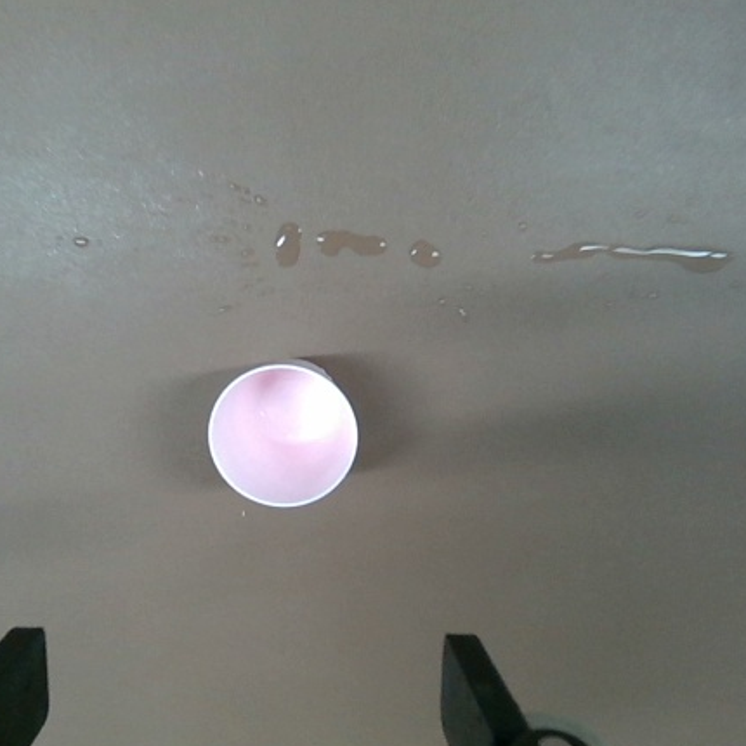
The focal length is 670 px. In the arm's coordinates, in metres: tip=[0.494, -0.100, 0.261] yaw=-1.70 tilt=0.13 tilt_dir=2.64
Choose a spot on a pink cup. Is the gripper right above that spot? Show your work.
Pink cup: at (285, 436)
Going straight down, the gripper lands at: (291, 426)
Error right in the picture ≈ -0.004 m
Error up in the picture ≈ -0.007 m
Picture right, in the arm's axes = (cos(yaw), sin(yaw)) = (cos(-1.70), sin(-1.70)) = (-0.129, -0.992)
Picture up, in the arm's axes = (-sin(yaw), cos(yaw)) = (0.992, -0.129)
Move = error right · picture right + error up · picture up = -0.004 · (-0.129, -0.992) + (-0.007) · (0.992, -0.129) = (-0.006, 0.005) m
Goal = tip + move = (0.494, -0.100) + (-0.006, 0.005) = (0.488, -0.095) m
Distance to move = √((-0.006)² + 0.005²) = 0.008 m
Lined up (within 0.02 m)? 0.008 < 0.02, so yes
